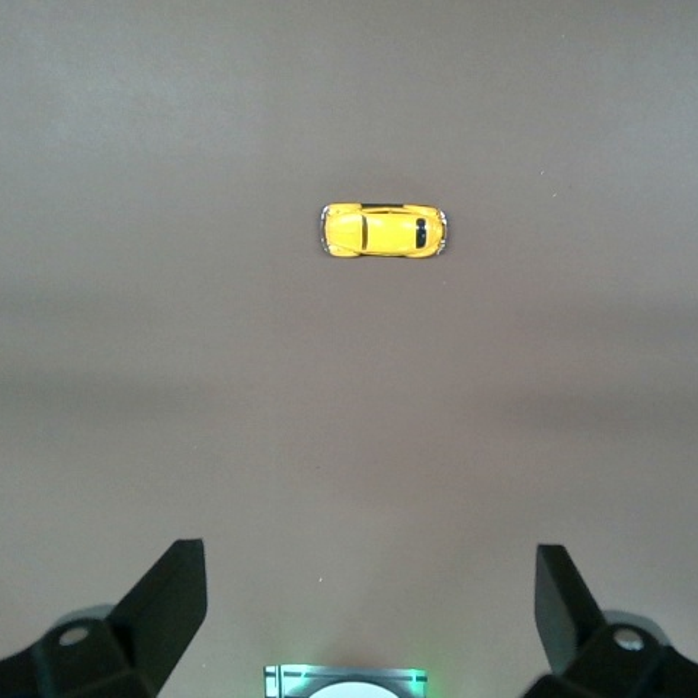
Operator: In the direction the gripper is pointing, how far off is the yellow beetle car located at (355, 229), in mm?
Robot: approximately 347 mm
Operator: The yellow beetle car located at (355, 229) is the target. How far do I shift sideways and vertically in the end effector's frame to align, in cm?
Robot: left by 3.6 cm, then up by 12.8 cm
